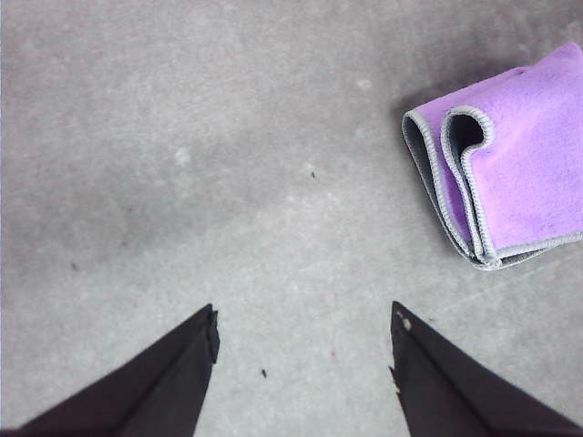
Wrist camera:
Operator: In three-dimensional space, how far apart are point (345, 128) and point (498, 183)?
a: 4.3 in
b: 1.1 in
c: 8.5 in
d: 2.2 in
Robot: a
Operator: Estimate depth: point (247, 365).
a: 2.5 in
b: 5.0 in
c: 9.9 in
d: 1.2 in
Robot: c
Operator: Point (60, 161) or point (199, 384): which one is farther away from the camera?
a: point (199, 384)
b: point (60, 161)
Robot: b
Operator: I want to know how far point (5, 173) is from the camera.
a: 59.7 in
b: 9.2 in
c: 32.0 in
d: 17.1 in
Robot: b
Operator: How far into the scene is point (498, 183), counting from the camera?
a: 1.1 in
b: 2.4 in
c: 11.0 in
d: 5.2 in
Robot: c
